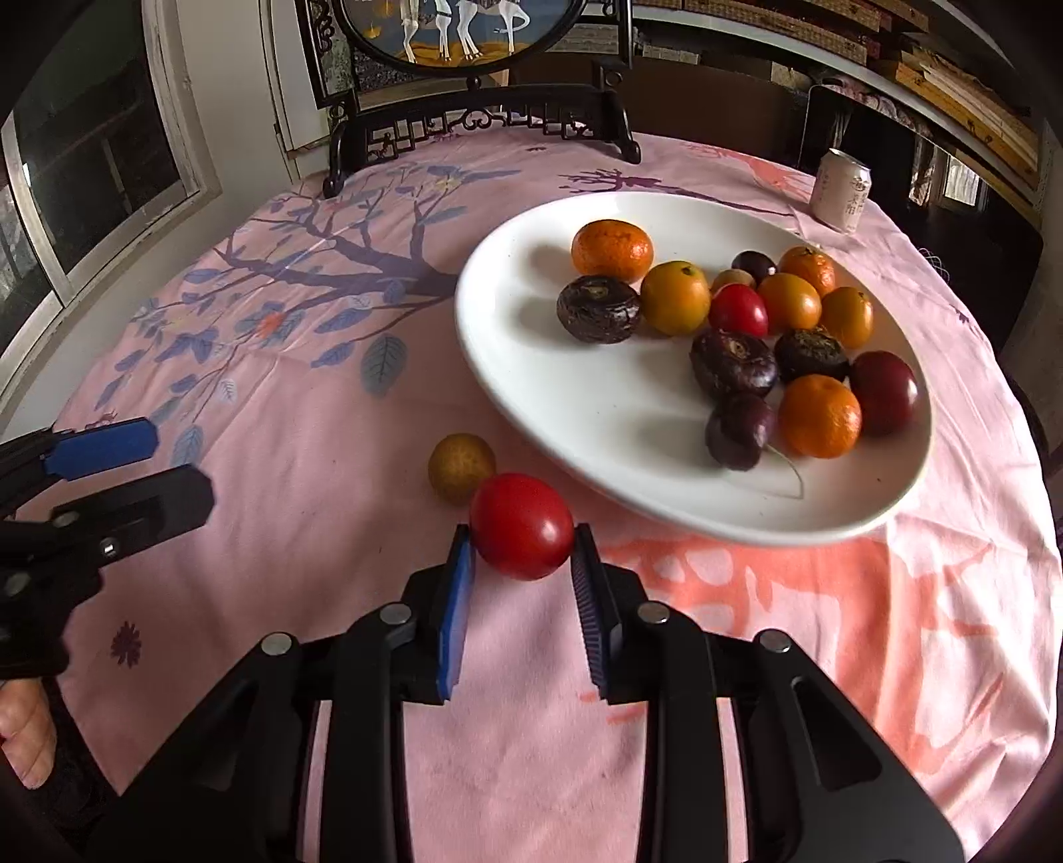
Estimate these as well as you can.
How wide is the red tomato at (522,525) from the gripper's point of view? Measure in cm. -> Maybe 3.0 centimetres.
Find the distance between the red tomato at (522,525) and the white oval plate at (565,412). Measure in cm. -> approx 6.8 centimetres
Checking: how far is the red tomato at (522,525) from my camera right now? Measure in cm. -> Somewhere near 10.7 centimetres.
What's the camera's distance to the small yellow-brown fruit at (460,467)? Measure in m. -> It's 0.140 metres away.
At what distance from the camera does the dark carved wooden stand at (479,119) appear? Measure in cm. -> Approximately 41.1 centimetres.
